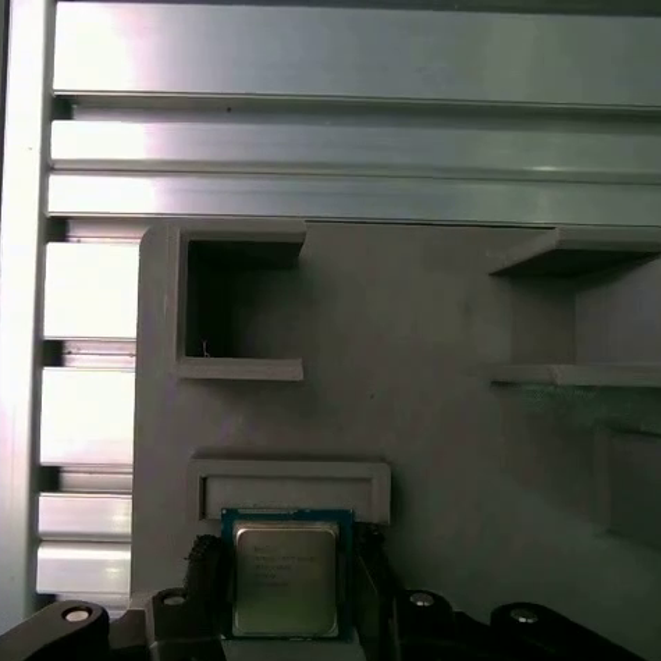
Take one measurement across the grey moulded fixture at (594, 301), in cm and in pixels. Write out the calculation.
Physical span: about 3.9 cm
Edges: (593, 384), (596, 228)
Apparent span = sqrt((596 - 593)^2 + (384 - 228)^2) = 156 px
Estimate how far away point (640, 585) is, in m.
0.17
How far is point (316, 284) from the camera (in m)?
0.17
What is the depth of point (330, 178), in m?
0.18
